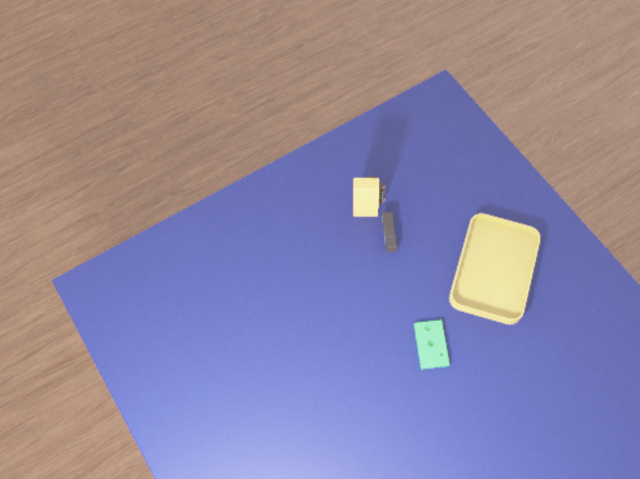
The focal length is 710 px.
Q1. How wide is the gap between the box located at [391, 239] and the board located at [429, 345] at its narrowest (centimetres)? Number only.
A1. 13.5

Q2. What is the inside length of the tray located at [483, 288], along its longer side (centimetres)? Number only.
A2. 17.4

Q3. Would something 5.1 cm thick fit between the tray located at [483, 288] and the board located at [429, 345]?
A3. Nope.

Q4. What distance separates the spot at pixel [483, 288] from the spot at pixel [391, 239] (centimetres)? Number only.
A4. 17.6

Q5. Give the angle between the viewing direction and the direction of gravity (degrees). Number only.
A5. 27

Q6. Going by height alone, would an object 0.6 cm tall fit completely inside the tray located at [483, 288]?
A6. Yep.

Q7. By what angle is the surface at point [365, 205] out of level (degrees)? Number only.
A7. 90

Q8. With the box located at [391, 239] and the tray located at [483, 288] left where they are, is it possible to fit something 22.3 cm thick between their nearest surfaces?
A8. Nope.

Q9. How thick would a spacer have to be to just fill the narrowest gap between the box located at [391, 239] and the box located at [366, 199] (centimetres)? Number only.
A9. 0.8

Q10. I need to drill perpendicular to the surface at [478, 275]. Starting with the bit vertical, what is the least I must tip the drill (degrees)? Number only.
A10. 0

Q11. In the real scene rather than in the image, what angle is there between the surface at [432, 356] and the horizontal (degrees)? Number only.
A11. 0

